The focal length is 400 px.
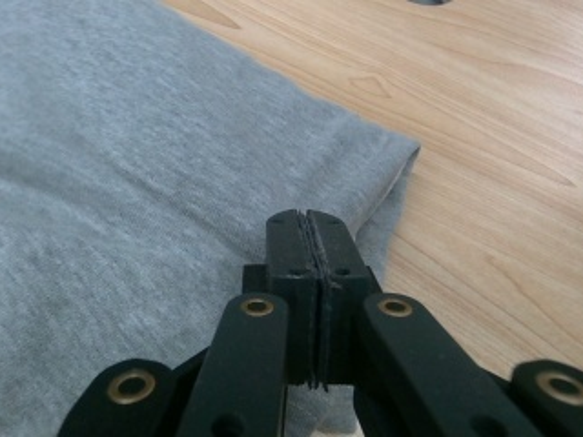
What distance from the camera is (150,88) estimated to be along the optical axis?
0.16m

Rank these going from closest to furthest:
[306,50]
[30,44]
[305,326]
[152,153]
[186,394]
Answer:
[186,394] → [305,326] → [152,153] → [30,44] → [306,50]

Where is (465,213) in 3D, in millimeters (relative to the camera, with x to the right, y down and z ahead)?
(74, -2, 173)

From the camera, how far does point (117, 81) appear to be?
156mm

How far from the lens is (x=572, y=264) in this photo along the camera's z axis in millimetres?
169

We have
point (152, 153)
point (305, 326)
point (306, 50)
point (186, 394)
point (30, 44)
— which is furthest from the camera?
point (306, 50)

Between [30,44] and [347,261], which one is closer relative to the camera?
[347,261]

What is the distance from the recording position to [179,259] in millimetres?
110

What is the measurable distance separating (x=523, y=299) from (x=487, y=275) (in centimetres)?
1.6

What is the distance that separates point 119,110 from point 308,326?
4.50 inches

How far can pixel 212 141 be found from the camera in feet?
0.48

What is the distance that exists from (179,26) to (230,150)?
0.254 feet

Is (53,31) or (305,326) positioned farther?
(53,31)

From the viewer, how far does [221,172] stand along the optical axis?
0.448 ft

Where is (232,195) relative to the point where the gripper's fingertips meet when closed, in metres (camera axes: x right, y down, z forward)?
(-0.021, -0.014, 0.018)

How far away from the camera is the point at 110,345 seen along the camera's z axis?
90 mm

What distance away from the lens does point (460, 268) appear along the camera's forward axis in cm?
16.1

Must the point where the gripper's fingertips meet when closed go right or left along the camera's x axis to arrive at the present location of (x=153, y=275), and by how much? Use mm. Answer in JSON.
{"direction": "left", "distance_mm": 38}

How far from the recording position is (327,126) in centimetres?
16.6

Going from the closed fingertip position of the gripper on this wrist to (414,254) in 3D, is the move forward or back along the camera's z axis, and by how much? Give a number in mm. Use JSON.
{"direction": "forward", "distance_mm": 48}

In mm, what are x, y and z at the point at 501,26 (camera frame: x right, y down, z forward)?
(120, -110, 232)

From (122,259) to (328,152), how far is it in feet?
0.29

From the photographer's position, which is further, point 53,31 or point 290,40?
point 290,40

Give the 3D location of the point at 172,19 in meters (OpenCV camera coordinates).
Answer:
(-0.055, -0.093, 0.180)

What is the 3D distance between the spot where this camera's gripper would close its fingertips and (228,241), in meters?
0.02

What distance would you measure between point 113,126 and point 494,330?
0.16 m
